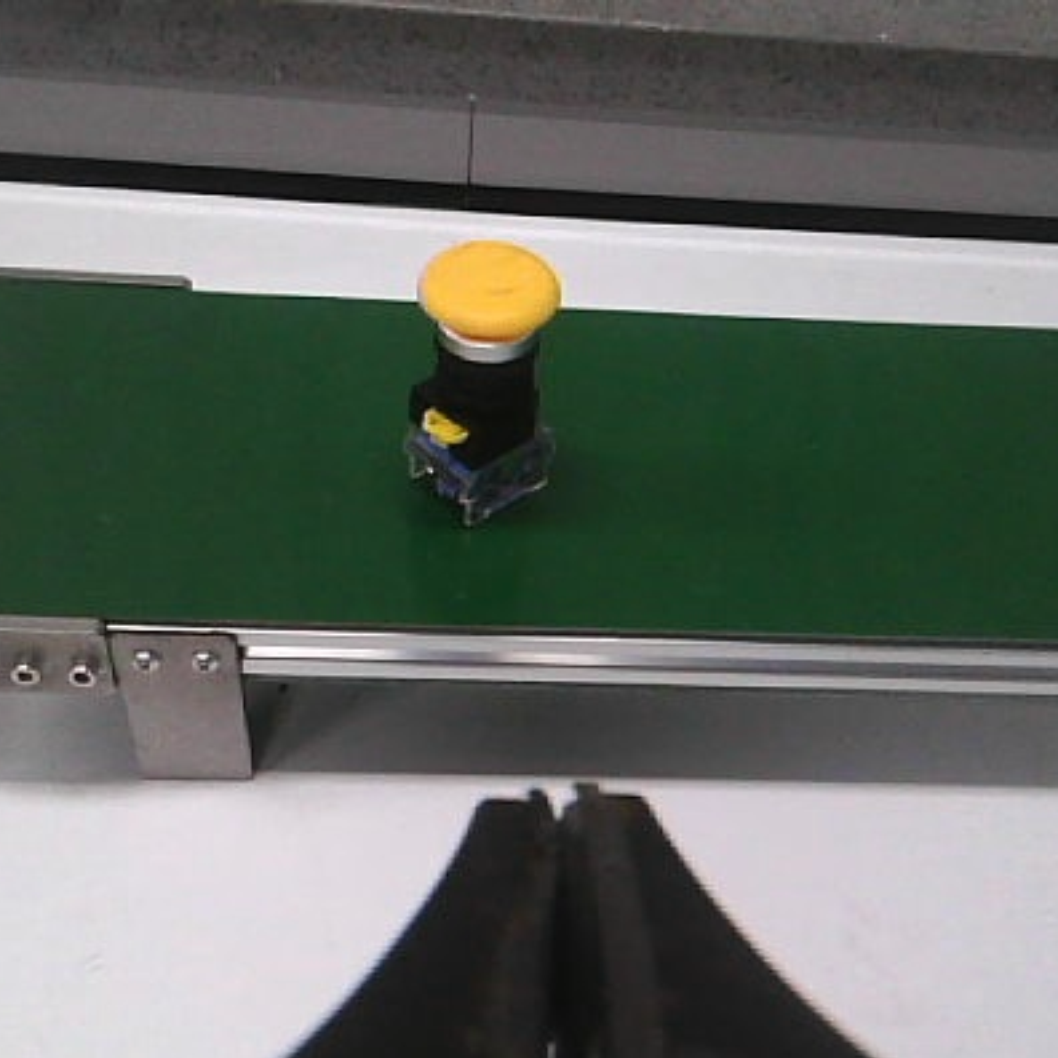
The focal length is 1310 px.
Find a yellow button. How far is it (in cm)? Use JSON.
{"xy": [487, 292], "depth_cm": 34.3}
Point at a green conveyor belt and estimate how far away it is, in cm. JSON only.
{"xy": [124, 455], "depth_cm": 39.4}
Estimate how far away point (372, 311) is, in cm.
45.2
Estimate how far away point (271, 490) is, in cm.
39.0
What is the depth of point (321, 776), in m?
0.41
